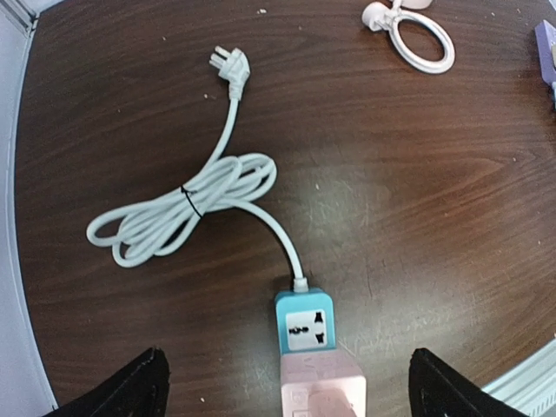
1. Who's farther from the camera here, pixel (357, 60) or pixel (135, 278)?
pixel (357, 60)
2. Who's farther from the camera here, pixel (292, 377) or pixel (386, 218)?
pixel (386, 218)
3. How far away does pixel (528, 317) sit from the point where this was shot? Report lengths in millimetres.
284 millimetres
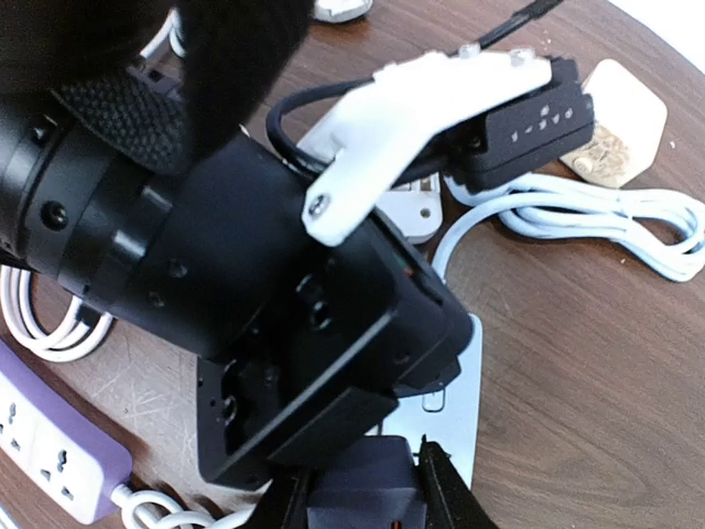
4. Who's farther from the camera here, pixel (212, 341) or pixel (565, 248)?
pixel (565, 248)
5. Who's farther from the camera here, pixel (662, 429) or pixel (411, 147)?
pixel (662, 429)
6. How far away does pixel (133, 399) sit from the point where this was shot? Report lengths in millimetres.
182 millimetres
